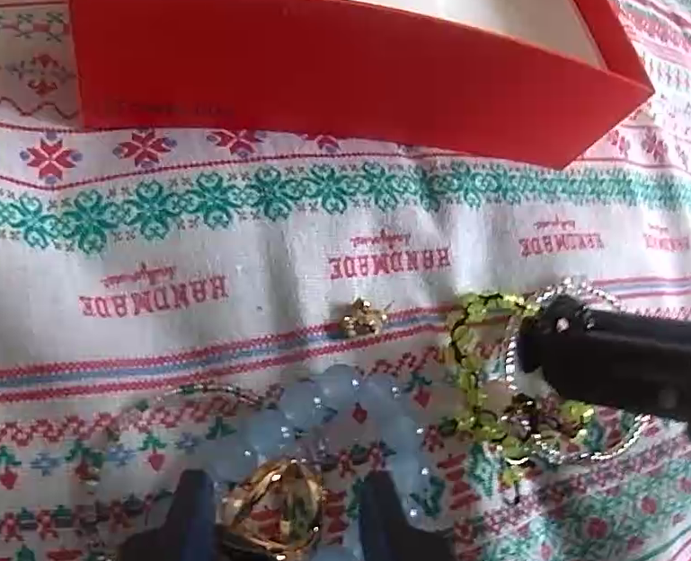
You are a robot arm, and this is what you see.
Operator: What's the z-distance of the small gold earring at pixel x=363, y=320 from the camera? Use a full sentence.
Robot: The z-distance from the camera to the small gold earring at pixel x=363, y=320 is 15.4 centimetres.
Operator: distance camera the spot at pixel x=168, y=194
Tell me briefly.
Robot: The spot at pixel x=168, y=194 sits 14.7 centimetres from the camera.
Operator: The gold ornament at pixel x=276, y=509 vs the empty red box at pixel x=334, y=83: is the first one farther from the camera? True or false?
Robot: false
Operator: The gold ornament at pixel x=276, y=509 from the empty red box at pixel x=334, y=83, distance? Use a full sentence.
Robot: The direct distance between the gold ornament at pixel x=276, y=509 and the empty red box at pixel x=334, y=83 works out to 11.5 centimetres.
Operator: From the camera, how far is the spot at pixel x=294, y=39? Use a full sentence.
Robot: The z-distance from the camera to the spot at pixel x=294, y=39 is 13.1 centimetres.
